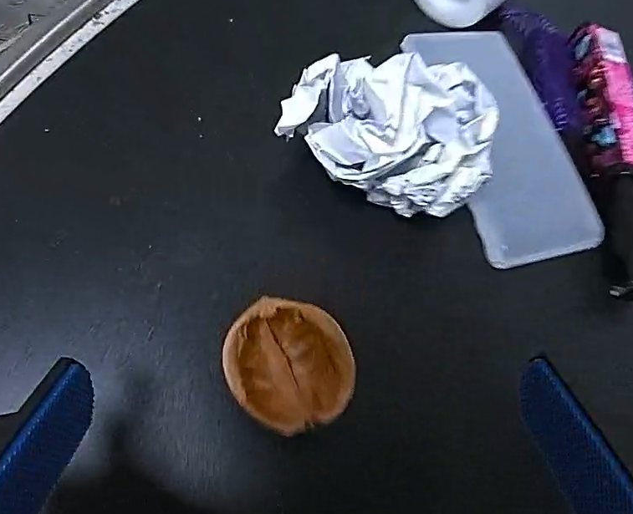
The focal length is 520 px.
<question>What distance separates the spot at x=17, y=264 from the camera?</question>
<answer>Around 150 millimeters.</answer>
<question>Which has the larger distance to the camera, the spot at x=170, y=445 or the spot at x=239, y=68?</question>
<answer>The spot at x=239, y=68.</answer>
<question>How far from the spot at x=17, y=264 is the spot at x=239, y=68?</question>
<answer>Around 113 millimeters.</answer>
